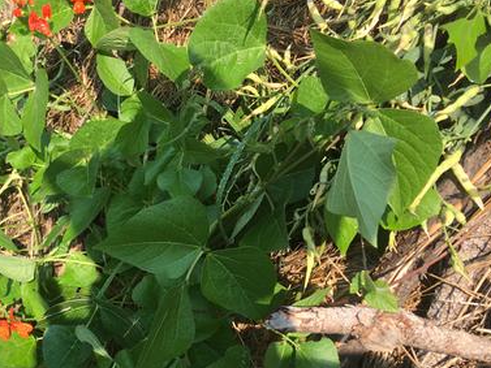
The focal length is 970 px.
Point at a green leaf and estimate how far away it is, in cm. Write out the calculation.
Position in the image: (364, 181)
Opposite edges: (360, 233), (369, 133)
Span in pixels = √((369 - 360)² + (233 - 133)²) = 100 px
Real span ≈ 9.0 cm
Distance from the camera = focal length · real span / span in pixels = 970 · 9.0 / 100 = 87.3 cm
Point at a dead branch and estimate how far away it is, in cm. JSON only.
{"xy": [395, 332], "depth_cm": 115.6}
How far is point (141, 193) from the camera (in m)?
1.298
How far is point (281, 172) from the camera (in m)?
1.205
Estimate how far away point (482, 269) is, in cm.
119.7
